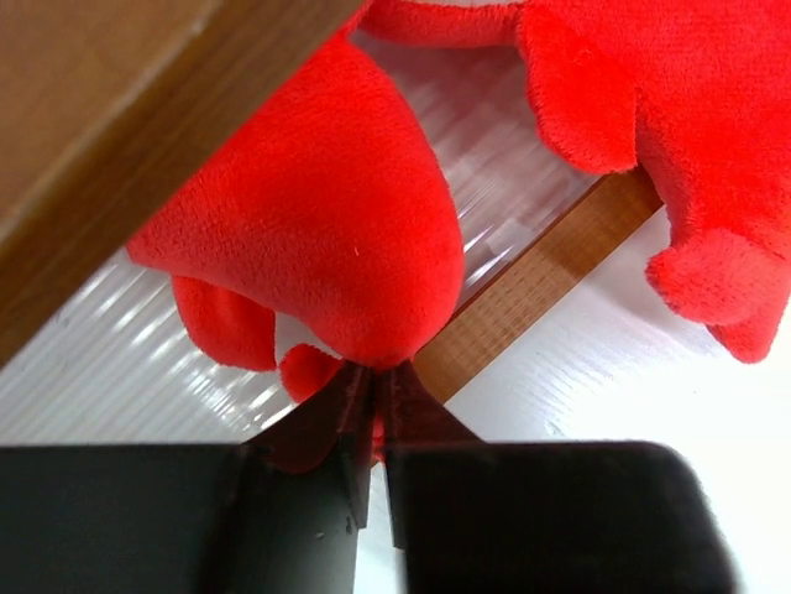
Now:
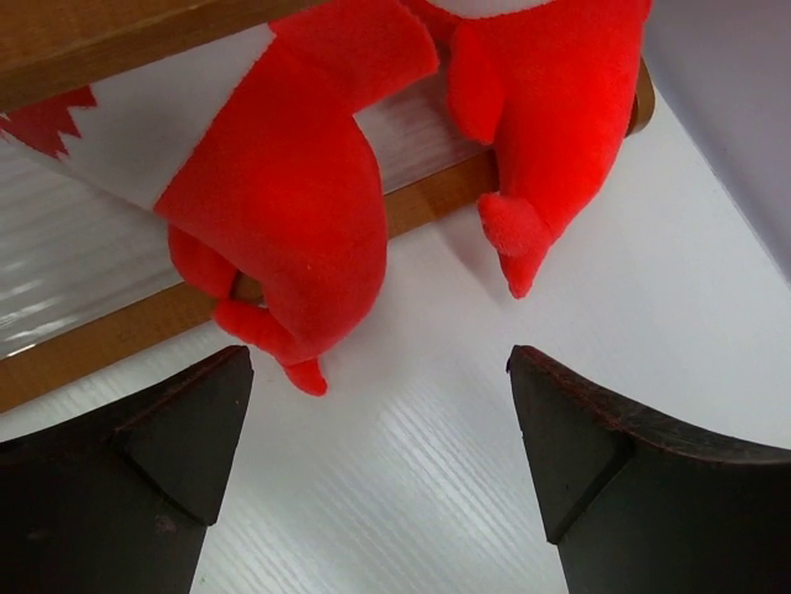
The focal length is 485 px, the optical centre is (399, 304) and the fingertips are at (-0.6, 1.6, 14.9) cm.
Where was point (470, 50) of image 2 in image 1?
[553, 43]
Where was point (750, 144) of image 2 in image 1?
out of view
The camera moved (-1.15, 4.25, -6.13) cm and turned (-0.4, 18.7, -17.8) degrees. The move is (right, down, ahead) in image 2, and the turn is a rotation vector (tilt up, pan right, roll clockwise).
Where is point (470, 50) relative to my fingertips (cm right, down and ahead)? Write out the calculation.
Same point in image 1: (553, 43)
Lens distortion: small
Without the rotation = (553, 43) rotated by (0.4, -18.7, 17.8) degrees = (460, 89)
Shift in y = 89 - 50 = 39 px
Pixels from centre = 89 - 304 = -215 px
Depth = (focal length * move down - pixels from centre * move ahead) / shift = (485 * 4.25 - (-215) * (-6.13)) / 39 = (2061.25 - 1317.95) / 39 = 743.3 / 39 = 19.1 cm
Right of the camera = (x - centre x) * depth / focal length = (470 - 399) * 19.1 / 485 = 2.8 cm
Down from the camera = (y - centre y) * depth / focal length = (50 - 304) * 19.1 / 485 = -10.0 cm
From the fingertips = (right, down, depth) - fingertips = (2.8, -10.0, 19.1) - (-0.6, 1.6, 14.9) = (3.4, -11.6, 4.2) cm
Is that point where the fingertips would close? no
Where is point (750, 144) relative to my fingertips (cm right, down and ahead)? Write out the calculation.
Same point in image 1: out of view, so can't triangulate
Depth by eye ≈ 26.8 cm
Right of the camera ≈ 19.7 cm
Down from the camera ≈ -8.9 cm
From the fingertips = (right, down, depth) - fingertips = (19.7, -8.9, 26.8) - (-0.6, 1.6, 14.9) = (20.3, -10.5, 11.9) cm
Is that point where the fingertips would close? no
